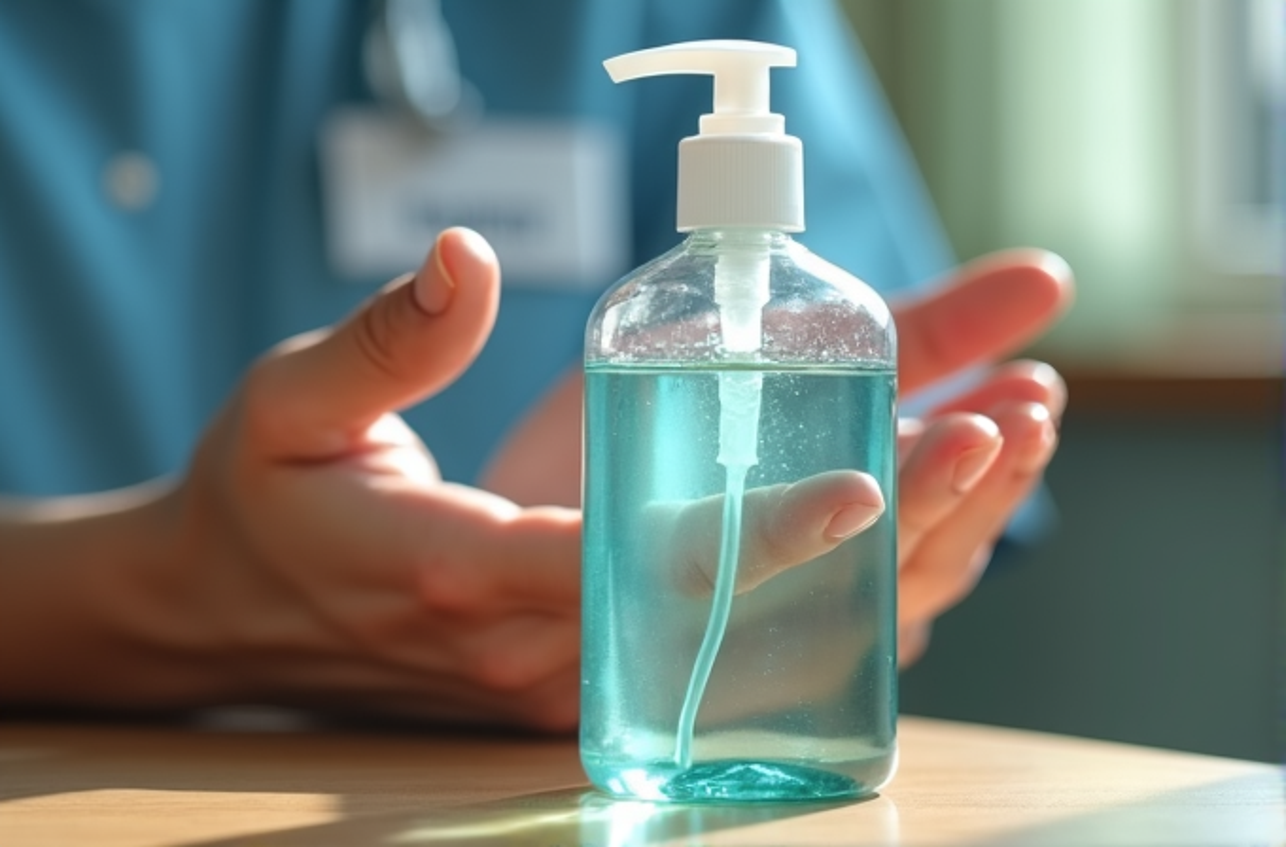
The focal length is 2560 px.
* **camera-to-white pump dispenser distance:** 20.7 inches
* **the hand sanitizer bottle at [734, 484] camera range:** 20.4 inches
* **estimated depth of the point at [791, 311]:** 20.6 inches
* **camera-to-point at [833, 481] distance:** 19.9 inches
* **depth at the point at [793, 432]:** 20.5 inches
